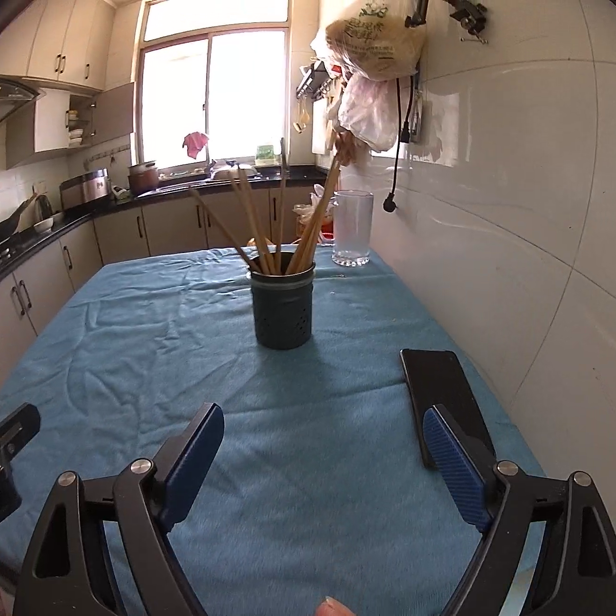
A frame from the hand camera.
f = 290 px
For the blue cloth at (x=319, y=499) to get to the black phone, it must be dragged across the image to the right.
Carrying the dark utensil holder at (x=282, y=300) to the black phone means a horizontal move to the right in the frame.
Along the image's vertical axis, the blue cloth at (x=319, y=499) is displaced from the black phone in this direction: down.
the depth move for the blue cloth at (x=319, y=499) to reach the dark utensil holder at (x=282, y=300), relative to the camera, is farther
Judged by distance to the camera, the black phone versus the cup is closer.
